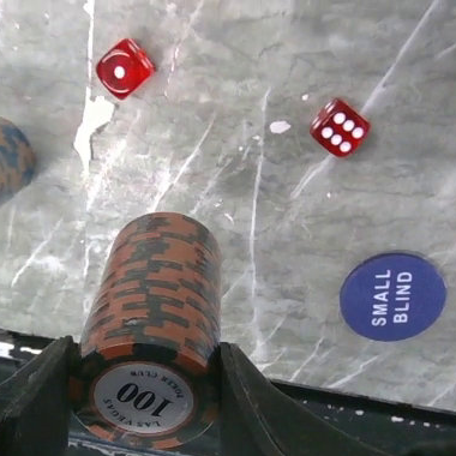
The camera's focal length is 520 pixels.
The segment joining the blue round button located at (394, 287) and the red die located at (125, 66) has a length of 15.7 cm.
The breadth of the red die located at (125, 66) is about 2.0 cm.
Ranking the red die located at (125, 66) and the blue round button by depth, the farther comes out as the blue round button.
A gripper closing on the blue round button needs an opening of about 4.8 cm.
